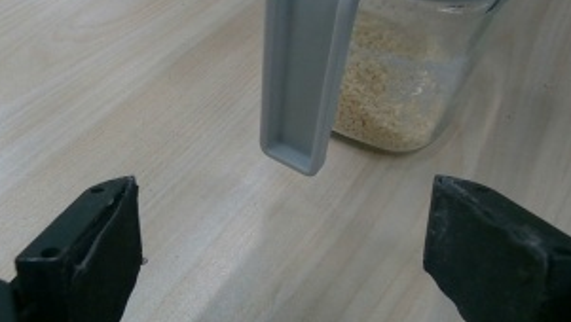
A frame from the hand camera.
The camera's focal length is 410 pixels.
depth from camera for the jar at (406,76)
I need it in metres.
0.141 m
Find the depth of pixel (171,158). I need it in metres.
0.167 m
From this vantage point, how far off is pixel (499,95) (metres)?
0.196 m
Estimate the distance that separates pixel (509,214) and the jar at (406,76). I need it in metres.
0.072 m
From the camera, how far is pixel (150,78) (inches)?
7.8 in
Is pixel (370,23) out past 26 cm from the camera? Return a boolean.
false
